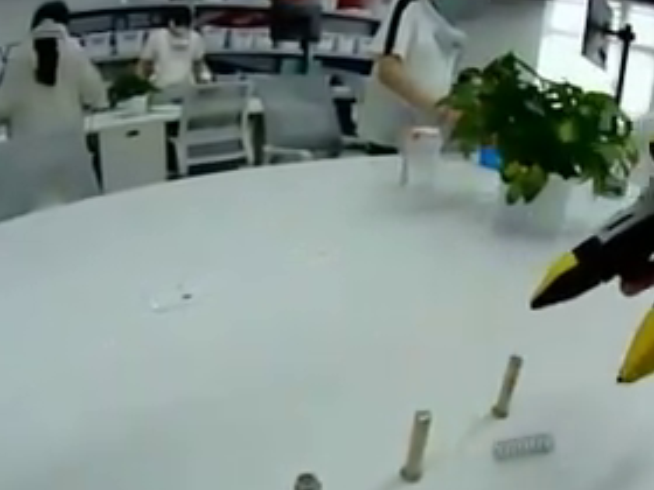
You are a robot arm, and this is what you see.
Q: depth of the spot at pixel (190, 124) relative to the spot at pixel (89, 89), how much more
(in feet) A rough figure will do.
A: 2 feet.
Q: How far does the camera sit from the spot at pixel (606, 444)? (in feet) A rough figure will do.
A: 1 foot.
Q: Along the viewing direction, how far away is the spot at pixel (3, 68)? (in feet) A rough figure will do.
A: 7 feet.
